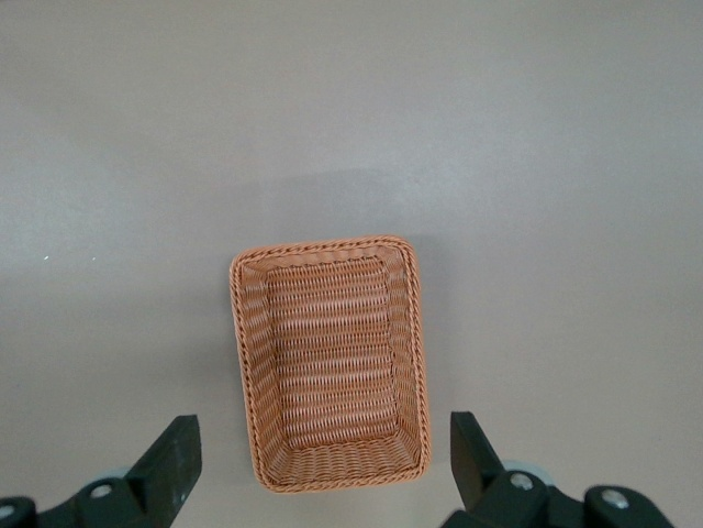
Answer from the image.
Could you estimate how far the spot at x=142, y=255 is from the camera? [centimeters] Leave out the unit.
60.9
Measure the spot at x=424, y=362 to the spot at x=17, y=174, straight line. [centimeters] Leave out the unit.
62.8
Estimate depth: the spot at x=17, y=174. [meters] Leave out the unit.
0.597
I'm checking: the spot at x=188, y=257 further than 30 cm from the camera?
Yes
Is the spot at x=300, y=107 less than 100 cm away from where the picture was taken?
Yes
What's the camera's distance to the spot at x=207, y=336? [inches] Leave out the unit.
24.5
